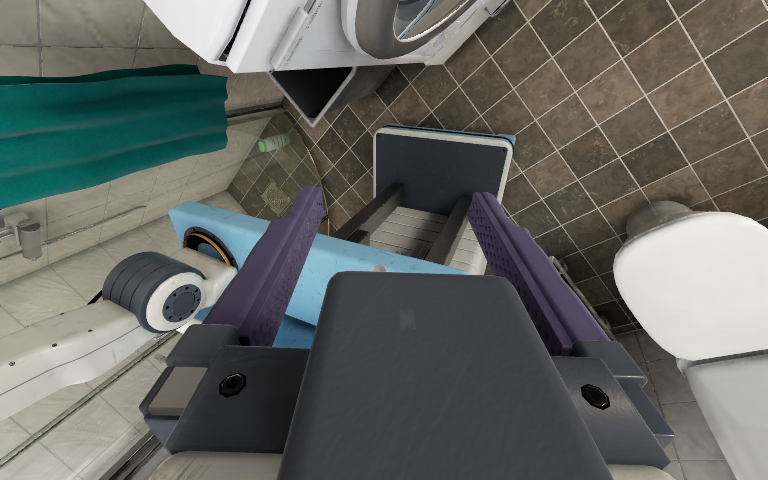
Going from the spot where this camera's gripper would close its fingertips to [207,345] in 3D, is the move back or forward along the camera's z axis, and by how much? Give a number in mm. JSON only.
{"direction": "back", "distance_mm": 95}

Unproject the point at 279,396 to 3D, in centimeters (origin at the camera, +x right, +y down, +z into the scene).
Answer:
(-1.9, 2.8, 5.5)

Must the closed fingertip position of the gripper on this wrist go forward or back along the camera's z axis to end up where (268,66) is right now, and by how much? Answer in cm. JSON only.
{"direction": "forward", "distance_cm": 23.1}

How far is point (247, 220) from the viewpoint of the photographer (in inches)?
20.24

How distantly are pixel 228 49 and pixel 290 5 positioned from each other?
0.318 feet

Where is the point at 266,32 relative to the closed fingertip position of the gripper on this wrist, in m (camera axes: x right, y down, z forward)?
(-0.139, -0.214, 0.174)

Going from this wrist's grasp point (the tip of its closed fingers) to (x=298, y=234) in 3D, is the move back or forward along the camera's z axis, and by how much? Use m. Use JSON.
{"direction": "back", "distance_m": 0.046}

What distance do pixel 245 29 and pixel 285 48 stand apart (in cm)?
5.2

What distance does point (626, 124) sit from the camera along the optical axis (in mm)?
1090

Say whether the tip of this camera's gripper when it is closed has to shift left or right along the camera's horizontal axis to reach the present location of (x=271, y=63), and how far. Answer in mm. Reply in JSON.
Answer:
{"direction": "left", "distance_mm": 151}

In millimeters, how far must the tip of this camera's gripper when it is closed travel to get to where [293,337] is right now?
440

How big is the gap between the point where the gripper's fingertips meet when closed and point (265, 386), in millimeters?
124

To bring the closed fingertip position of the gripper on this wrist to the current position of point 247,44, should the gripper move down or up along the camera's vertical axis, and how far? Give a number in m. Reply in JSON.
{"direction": "up", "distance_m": 0.198}

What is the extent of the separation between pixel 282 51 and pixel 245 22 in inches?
2.15

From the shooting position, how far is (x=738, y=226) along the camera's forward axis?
2.472 feet

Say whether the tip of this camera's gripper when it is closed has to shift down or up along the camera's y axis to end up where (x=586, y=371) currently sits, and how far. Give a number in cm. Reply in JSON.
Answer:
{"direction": "down", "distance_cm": 4.7}

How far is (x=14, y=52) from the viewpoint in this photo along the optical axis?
0.630 metres

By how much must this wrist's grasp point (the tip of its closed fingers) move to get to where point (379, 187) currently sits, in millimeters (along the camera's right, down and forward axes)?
(-27, -218, 1206)

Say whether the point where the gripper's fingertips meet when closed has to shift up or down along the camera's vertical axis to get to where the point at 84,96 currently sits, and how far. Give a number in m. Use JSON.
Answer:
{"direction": "up", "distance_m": 0.284}

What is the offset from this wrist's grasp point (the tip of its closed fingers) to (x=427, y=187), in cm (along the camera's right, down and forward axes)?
(17.6, -20.1, 111.2)
